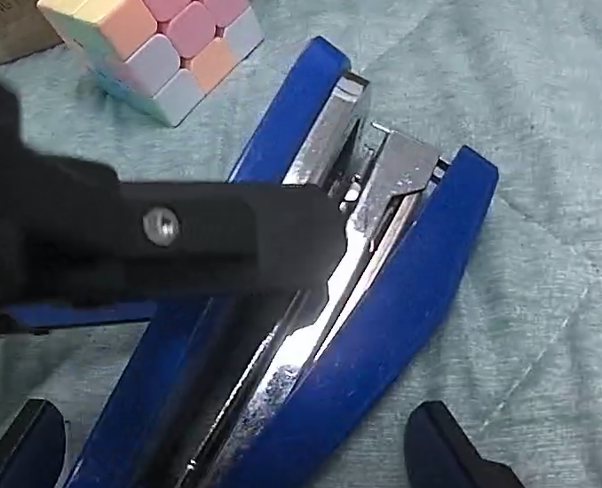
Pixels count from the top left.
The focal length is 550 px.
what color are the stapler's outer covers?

The stapler's outer covers are blue.

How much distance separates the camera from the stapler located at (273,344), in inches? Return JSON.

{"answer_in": 4.6}

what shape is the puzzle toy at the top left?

It's a cube.

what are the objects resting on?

They're resting on a pale green quilted fabric.

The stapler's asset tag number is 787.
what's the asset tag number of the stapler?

The stapler's asset tag number is 787.

